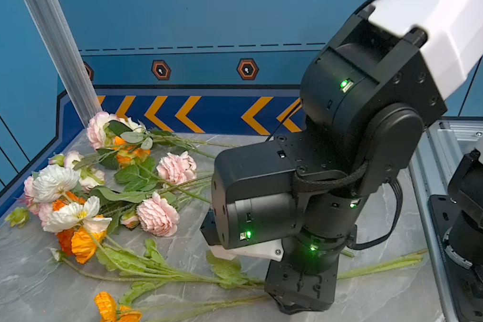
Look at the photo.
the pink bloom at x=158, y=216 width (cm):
7
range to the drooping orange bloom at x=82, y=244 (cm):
43
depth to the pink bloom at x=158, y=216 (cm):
49
